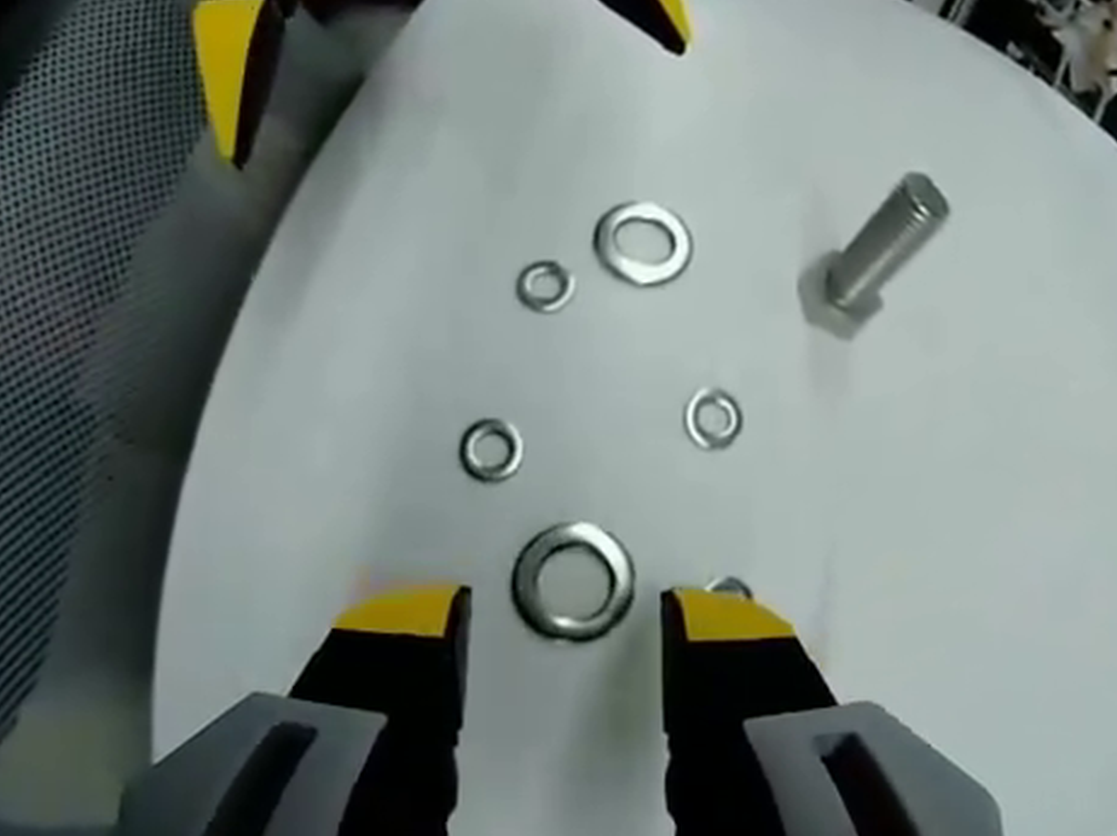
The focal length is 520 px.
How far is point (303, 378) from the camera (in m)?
0.163
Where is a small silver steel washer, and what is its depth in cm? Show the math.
Position in the image: (484, 467)
Opposite edges: (490, 419), (490, 482)
Apparent size = 482 − 419 = 63 px
True size ≈ 1.9 cm
Depth = focal length × true size / apparent size = 520 × 1.9 / 63 = 15.7 cm
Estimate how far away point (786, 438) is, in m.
0.153
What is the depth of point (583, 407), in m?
0.158
